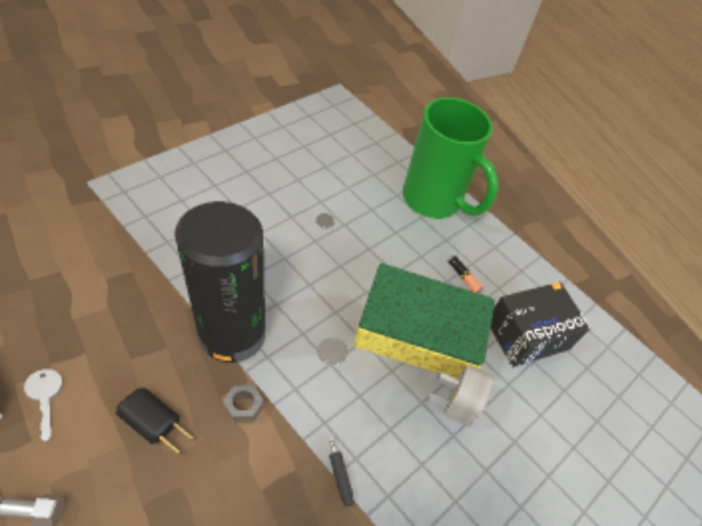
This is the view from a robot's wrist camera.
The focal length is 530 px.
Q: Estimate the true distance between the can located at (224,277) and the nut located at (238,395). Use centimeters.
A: 11.5 cm.
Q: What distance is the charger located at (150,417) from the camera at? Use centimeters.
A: 37.5 cm.
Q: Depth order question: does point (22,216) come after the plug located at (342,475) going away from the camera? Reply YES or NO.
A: YES.
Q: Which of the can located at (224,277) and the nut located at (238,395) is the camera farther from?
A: The nut.
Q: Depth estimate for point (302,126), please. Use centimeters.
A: 61.8 cm.
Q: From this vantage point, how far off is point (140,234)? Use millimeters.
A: 496 mm.
